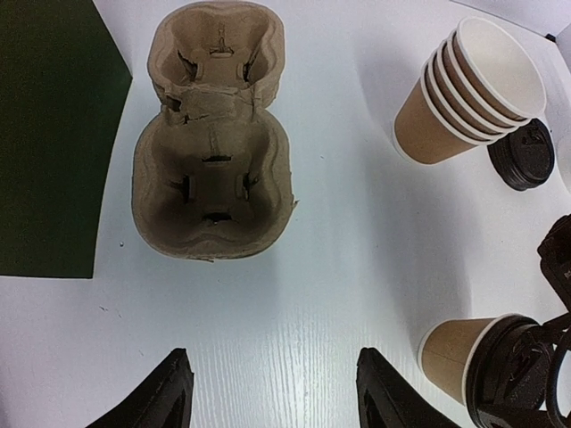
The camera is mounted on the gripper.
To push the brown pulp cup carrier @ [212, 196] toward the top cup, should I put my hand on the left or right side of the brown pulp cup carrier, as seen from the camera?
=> left
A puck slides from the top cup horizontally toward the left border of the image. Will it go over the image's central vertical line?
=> yes
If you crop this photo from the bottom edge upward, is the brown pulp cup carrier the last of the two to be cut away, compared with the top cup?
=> no
